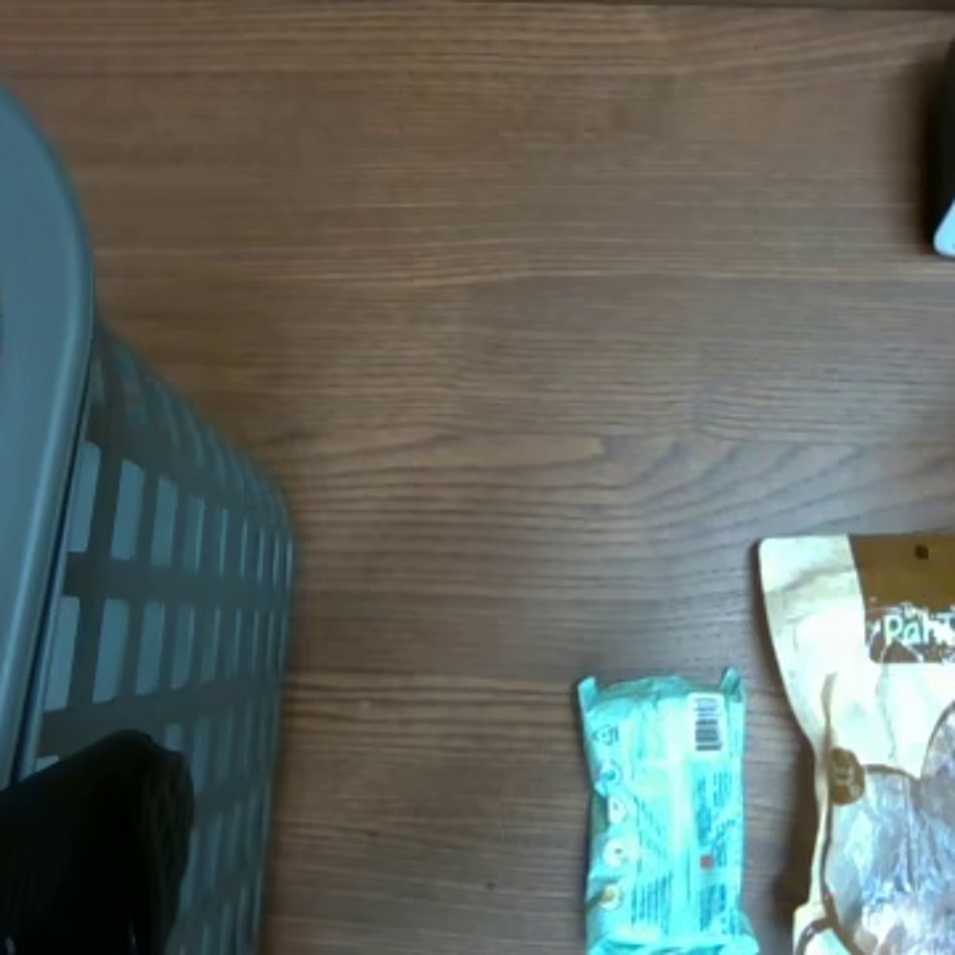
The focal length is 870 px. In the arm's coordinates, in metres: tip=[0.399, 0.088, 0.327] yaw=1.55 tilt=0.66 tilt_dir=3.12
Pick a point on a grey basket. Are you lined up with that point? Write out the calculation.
Grey basket: at (14, 547)
Spot straight below the gripper: (586, 688)
Gap right in the image ≈ -0.087 m
Gap up in the image ≈ 0.030 m
Image right, in the arm's axes = (cos(yaw), sin(yaw)) = (cos(1.55), sin(1.55)) = (0.021, 1.000)
Image up, in the arm's axes = (-sin(yaw), cos(yaw)) = (-1.000, 0.021)
Move = gap right × image right + gap up × image up = -0.087 × (0.021, 1.000) + 0.030 × (-1.000, 0.021) = (-0.032, -0.086) m
Target = tip + move = (0.399, 0.088) + (-0.032, -0.086) = (0.367, 0.002) m
Distance to move = √((-0.032)² + (-0.086)²) = 0.092 m
Lined up (within 0.02 m)? 0.092 ≥ 0.02, so no
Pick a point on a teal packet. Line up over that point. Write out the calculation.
Teal packet: at (664, 725)
Spot straight below the gripper: (586, 688)
Gap right in the image ≈ 0.036 m
Gap up in the image ≈ -0.016 m
Image right, in the arm's axes = (cos(yaw), sin(yaw)) = (cos(1.55), sin(1.55)) = (0.021, 1.000)
Image up, in the arm's axes = (-sin(yaw), cos(yaw)) = (-1.000, 0.021)
Move = gap right × image right + gap up × image up = 0.036 × (0.021, 1.000) + (-0.016) × (-1.000, 0.021) = (0.017, 0.036) m
Target = tip + move = (0.399, 0.088) + (0.017, 0.036) = (0.416, 0.124) m
Distance to move = √(0.017² + 0.036²) = 0.040 m
Lined up already (within 0.02 m)? 0.040 ≥ 0.02, so no
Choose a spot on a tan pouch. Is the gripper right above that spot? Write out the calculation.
Tan pouch: at (921, 624)
Spot straight below the gripper: (586, 688)
Gap right in the image ≈ 0.152 m
Gap up in the image ≈ 0.030 m
Image right, in the arm's axes = (cos(yaw), sin(yaw)) = (cos(1.55), sin(1.55)) = (0.021, 1.000)
Image up, in the arm's axes = (-sin(yaw), cos(yaw)) = (-1.000, 0.021)
Move = gap right × image right + gap up × image up = 0.152 × (0.021, 1.000) + 0.030 × (-1.000, 0.021) = (-0.027, 0.153) m
Target = tip + move = (0.399, 0.088) + (-0.027, 0.153) = (0.372, 0.241) m
Distance to move = √((-0.027)² + 0.153²) = 0.155 m
Lined up (within 0.02 m)? 0.155 ≥ 0.02, so no
